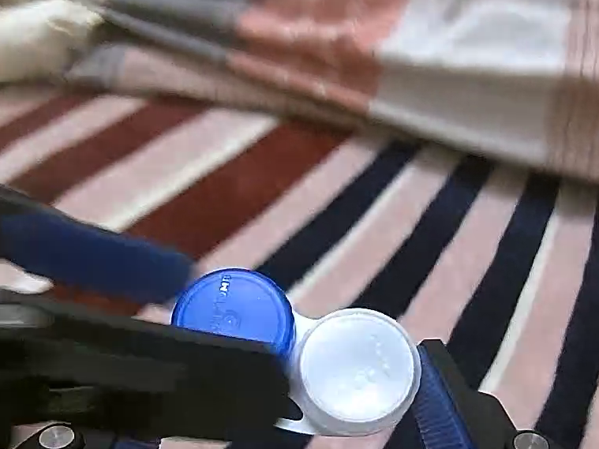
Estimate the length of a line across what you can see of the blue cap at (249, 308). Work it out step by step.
Actual size ≈ 2.6 cm
Endpoints: (185, 289), (294, 322)
Size in pixels = √((294 − 185)² + (322 − 289)²) = 114 px
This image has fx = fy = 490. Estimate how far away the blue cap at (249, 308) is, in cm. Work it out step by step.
Depth = focal length × actual size / size in pixels = 490 × 2.6 / 114 = 11.2 cm
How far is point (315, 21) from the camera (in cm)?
44.8
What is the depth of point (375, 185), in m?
0.410
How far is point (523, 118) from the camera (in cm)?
37.1
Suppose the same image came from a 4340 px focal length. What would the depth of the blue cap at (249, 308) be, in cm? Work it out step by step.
Depth = focal length × actual size / size in pixels = 4340 × 2.6 / 114 = 99.0 cm
